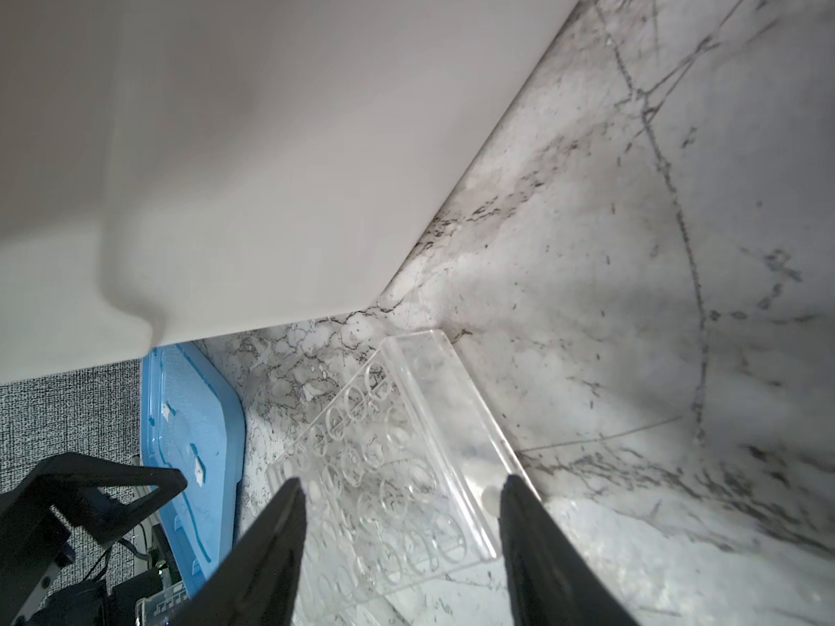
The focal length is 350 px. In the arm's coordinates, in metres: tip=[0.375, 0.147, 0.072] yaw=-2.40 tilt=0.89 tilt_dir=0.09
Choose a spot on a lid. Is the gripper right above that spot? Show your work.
Lid: pixel (192, 410)
Where the gripper would land: (504, 437)
Offset right in the picture ~ -0.391 m
Offset up in the picture ~ -0.064 m (as if seen from straight overhead; perspective puts the point's pixel above the landing spot)
Picture right, in the arm's axes = (cos(yaw), sin(yaw)) = (cos(-2.40), sin(-2.40)) = (-0.737, -0.675)
Picture up, in the arm's axes = (-sin(yaw), cos(yaw)) = (0.675, -0.737)
Move = offset right * picture right + offset up * picture up = -0.391 * (-0.737, -0.675) + (-0.064) * (0.675, -0.737) = (0.245, 0.311) m
Target = tip + move = (0.375, 0.147) + (0.245, 0.311) = (0.620, 0.458) m
Distance to move = sqrt(0.245**2 + 0.311**2) = 0.396 m
Lined up (within 0.02 m)? 0.396 >= 0.02, so no
